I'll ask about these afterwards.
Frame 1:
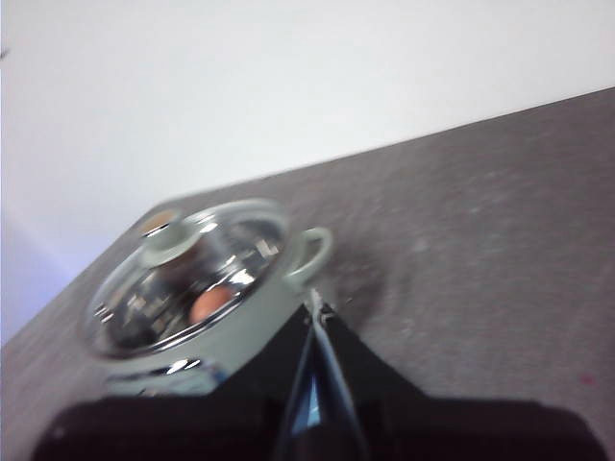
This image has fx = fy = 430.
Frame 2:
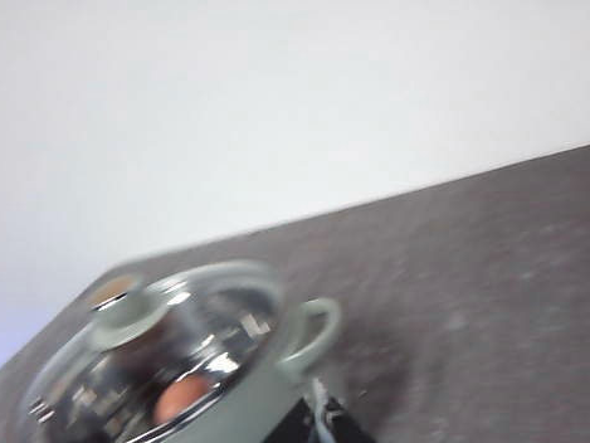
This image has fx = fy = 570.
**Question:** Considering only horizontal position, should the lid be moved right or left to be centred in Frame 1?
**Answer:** right

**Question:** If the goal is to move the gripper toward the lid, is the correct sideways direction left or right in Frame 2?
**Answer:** left

